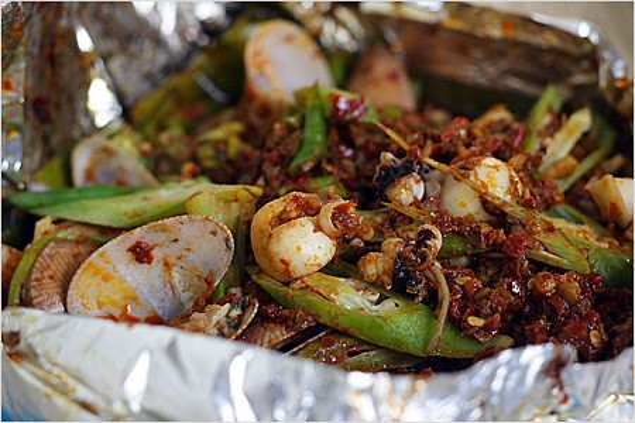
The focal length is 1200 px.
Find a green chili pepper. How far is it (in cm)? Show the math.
Position in the image: (374, 316)
Endpoints: (253, 277), (510, 344)
Apparent size = sqrt((510 - 253)^2 + (344 - 277)^2) = 266 px
Real size ≈ 5.8 cm
Depth = focal length * real size / apparent size = 1200 * 5.8 / 266 = 26.2 cm
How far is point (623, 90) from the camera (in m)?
0.333
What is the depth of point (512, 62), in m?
0.374
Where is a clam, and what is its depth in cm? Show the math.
Position in the image: (153, 270)
Endpoints: (67, 305), (232, 238)
Apparent size = sqrt((232 - 67)^2 + (305 - 238)^2) = 178 px
Real size ≈ 4.1 cm
Depth = focal length * real size / apparent size = 1200 * 4.1 / 178 = 27.6 cm
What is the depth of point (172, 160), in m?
0.350
